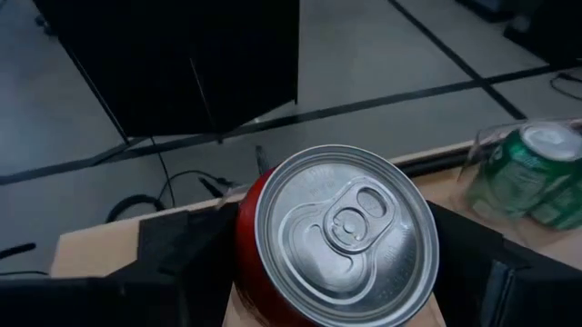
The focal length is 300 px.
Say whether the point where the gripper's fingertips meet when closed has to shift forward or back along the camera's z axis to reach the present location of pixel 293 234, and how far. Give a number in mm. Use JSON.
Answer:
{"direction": "back", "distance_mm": 26}

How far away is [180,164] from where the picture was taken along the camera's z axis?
1.567 meters

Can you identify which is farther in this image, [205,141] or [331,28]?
[331,28]

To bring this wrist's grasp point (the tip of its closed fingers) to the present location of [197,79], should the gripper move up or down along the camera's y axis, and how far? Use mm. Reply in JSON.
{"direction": "up", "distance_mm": 438}

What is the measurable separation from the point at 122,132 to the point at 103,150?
5.75 inches

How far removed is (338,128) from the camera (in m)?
1.693

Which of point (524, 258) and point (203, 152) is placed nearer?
point (524, 258)

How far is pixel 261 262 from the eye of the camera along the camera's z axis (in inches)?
3.08

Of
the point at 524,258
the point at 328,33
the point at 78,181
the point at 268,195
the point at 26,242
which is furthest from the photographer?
the point at 328,33

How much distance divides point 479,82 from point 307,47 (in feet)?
4.008

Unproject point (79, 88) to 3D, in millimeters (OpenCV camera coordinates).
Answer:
(-1475, -539, 2013)

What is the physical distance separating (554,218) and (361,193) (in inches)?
14.51

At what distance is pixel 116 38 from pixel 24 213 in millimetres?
962

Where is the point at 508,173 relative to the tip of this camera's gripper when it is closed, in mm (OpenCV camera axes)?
(213, -12, 192)

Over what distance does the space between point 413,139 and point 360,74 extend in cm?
65.6

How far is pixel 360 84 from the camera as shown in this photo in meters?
1.950

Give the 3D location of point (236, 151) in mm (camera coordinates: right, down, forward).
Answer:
(-308, -84, 1615)

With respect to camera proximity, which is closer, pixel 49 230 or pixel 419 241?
pixel 419 241

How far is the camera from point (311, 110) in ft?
5.935

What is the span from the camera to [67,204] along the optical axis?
1.424 m

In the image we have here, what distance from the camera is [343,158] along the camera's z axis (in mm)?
97

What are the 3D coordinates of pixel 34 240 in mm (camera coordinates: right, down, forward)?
(-1164, 332, 1310)

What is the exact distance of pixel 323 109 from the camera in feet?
5.918

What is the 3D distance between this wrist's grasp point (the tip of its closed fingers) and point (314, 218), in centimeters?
2.3

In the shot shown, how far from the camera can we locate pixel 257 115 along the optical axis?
1741 mm

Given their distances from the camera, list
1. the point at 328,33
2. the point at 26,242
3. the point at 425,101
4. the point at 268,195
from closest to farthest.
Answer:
the point at 268,195 < the point at 26,242 < the point at 425,101 < the point at 328,33

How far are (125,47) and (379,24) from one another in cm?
200.9
